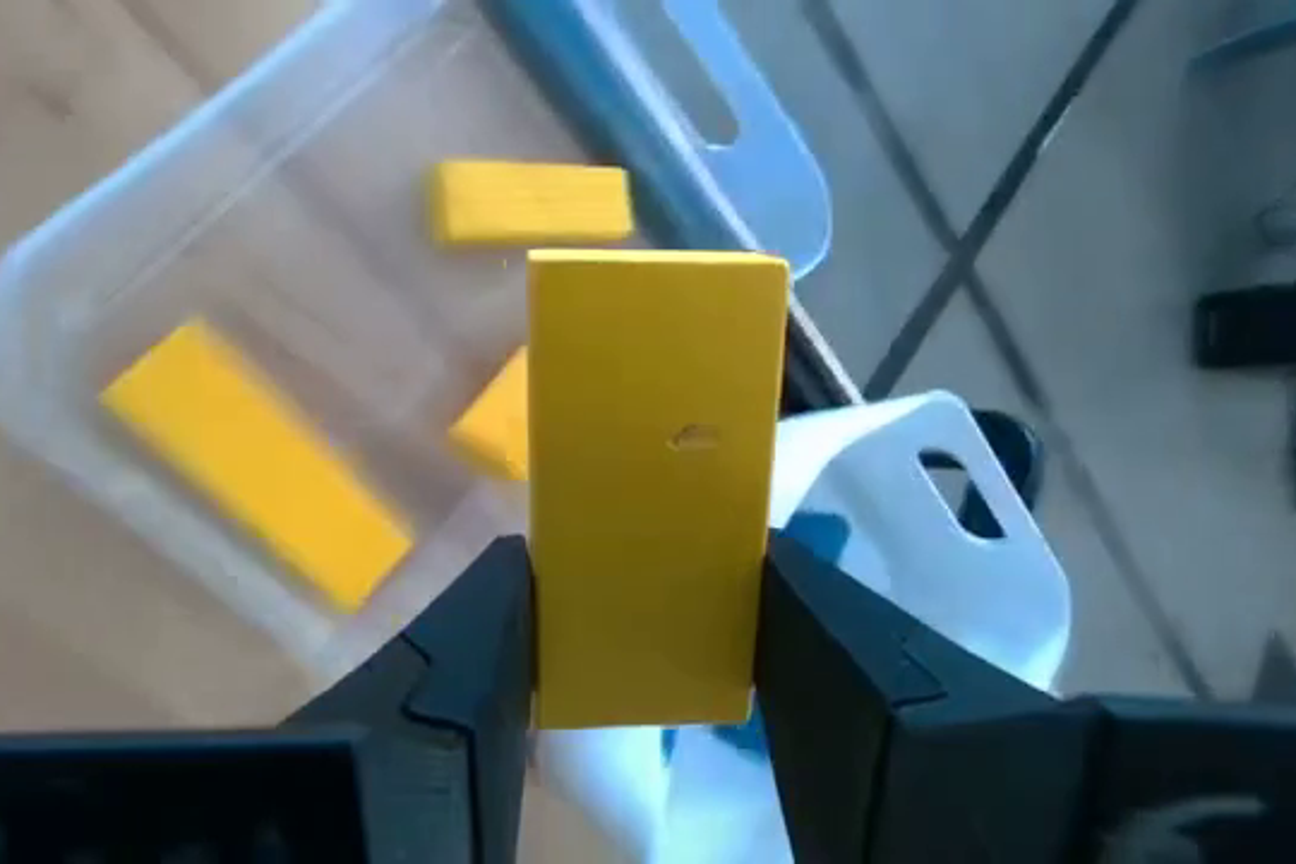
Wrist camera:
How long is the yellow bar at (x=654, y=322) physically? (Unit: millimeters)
55 millimetres
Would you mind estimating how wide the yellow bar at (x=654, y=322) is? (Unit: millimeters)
26 millimetres
